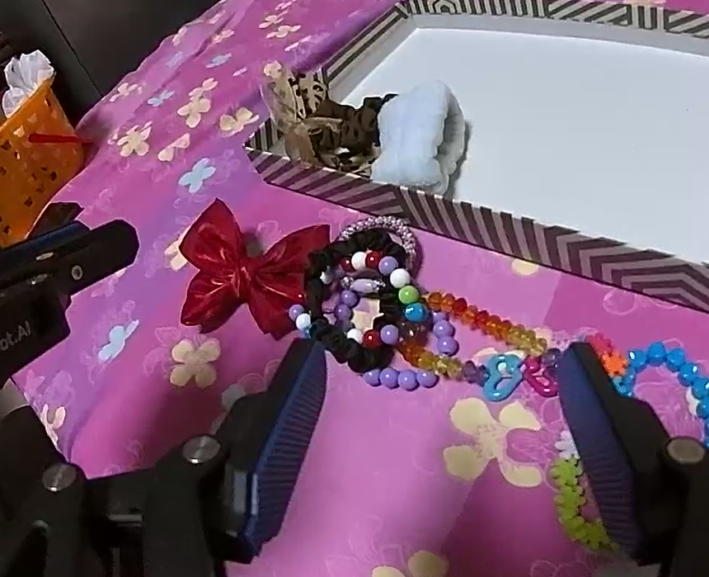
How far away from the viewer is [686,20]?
26.7 cm

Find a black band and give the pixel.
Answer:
(337, 309)

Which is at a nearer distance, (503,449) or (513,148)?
(503,449)

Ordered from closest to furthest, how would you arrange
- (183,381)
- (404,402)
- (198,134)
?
(404,402) < (183,381) < (198,134)

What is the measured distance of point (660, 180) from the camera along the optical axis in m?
0.24

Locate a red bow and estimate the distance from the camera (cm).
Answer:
(246, 271), 30.3 cm

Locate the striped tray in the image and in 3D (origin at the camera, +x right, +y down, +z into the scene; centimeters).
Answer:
(542, 247), at (9.0, -1.9, 22.9)

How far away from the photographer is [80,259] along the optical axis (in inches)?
6.47

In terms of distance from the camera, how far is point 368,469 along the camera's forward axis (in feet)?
0.73

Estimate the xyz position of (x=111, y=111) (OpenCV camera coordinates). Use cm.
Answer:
(-36.9, -24.3, 65.4)

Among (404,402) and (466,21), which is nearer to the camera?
(404,402)

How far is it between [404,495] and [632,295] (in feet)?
0.47

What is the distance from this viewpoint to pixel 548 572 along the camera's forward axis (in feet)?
0.55

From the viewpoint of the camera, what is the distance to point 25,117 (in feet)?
1.56

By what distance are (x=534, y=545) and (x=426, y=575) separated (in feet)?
0.15

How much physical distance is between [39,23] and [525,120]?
1319mm

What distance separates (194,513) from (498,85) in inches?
14.00

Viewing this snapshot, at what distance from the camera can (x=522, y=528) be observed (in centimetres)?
18.1

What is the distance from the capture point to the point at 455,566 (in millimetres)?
183

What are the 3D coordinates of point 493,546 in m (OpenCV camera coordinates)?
(0.051, 0.107, 0.181)

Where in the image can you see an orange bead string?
[476,315]
